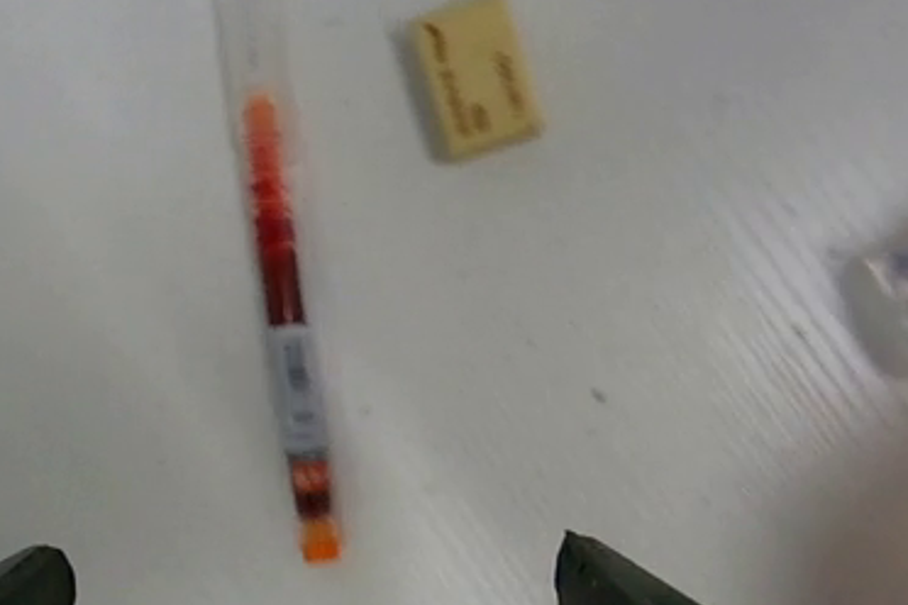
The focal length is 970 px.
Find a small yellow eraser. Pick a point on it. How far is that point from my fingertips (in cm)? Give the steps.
Where the fingertips would meet: at (312, 563), depth ≈ 14.9 cm
Small yellow eraser: at (469, 47), depth ≈ 21.6 cm
Forward = object depth − fingertip depth = 21.6 − 14.9 = 6.7 cm
Right of the fingertips ≈ 3.3 cm
Down from the fingertips ≈ -10.7 cm
Total distance = √(forward² + right² + down²) = √(6.7² + 3.3² + (-10.7)²) = 13.0 cm
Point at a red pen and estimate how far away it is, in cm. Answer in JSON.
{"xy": [247, 6], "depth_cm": 23.2}
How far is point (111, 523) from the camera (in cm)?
24.8
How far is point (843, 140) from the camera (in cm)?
21.8
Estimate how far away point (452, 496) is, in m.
0.236
